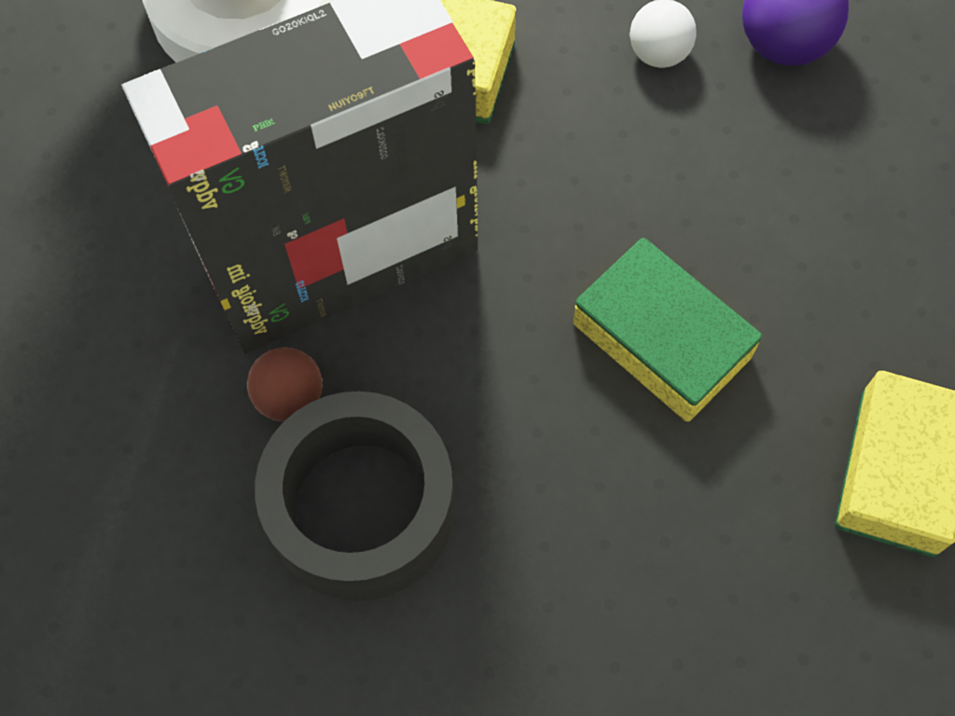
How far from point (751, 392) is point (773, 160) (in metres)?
0.16

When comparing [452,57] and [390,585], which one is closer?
[452,57]

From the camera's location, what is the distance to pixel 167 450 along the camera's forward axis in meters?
0.72

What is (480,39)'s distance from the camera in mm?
783

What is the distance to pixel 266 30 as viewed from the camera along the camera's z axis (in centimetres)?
59.6

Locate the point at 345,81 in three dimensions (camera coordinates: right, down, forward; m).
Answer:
(-0.063, -0.131, 0.583)

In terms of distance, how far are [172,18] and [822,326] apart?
0.46 metres

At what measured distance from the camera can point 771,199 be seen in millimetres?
780

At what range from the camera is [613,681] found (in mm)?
662

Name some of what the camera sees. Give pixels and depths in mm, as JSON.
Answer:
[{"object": "box", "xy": [320, 158], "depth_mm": 599}, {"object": "sponge", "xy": [666, 328], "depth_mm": 710}]

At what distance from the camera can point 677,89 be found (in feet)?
2.67

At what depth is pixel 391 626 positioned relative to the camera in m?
0.67

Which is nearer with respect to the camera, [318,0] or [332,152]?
[332,152]

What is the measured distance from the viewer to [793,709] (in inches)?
25.80

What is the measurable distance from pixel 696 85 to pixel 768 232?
4.63 inches

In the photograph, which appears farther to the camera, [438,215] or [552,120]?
[552,120]

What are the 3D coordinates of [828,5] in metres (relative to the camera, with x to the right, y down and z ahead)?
(0.219, -0.220, 0.766)

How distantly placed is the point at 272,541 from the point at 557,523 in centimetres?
16.1
